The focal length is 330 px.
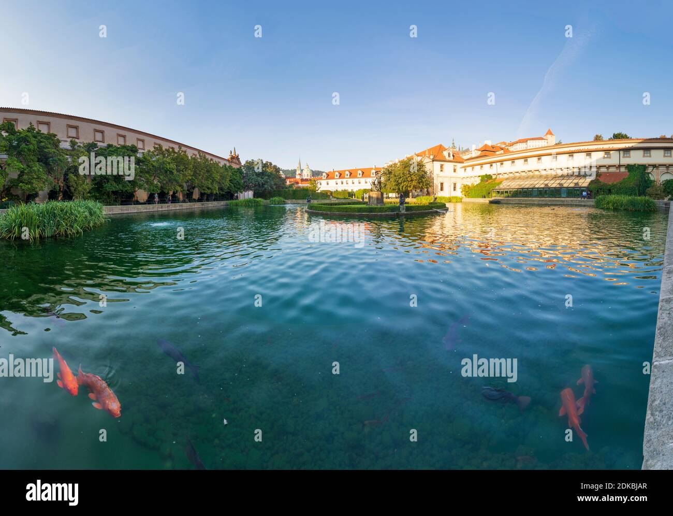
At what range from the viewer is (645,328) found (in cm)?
636

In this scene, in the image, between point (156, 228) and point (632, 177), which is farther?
point (632, 177)

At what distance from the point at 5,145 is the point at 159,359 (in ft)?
118

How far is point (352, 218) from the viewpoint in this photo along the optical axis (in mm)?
30500

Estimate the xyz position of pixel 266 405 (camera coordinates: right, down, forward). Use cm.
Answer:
(-92, 196, 439)

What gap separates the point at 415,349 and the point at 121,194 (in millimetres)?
45264

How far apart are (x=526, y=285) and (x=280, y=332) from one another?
689cm

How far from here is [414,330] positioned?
6.48 m

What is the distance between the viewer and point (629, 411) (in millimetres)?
4176

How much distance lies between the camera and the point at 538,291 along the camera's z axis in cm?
855

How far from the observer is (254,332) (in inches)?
256

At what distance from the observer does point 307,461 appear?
3.54m

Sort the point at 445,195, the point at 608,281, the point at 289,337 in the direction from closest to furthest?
the point at 289,337 → the point at 608,281 → the point at 445,195

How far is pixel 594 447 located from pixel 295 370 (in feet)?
12.7

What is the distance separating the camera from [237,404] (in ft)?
14.5

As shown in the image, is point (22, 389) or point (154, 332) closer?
point (22, 389)

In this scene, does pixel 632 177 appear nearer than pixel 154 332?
No

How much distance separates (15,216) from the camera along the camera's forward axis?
17672mm

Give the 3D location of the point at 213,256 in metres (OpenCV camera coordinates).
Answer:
(-5.12, -0.08, 13.76)

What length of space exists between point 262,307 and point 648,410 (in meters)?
6.68

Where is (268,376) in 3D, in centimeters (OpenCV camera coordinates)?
(-104, 181, 504)

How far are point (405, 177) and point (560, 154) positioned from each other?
30.4 meters
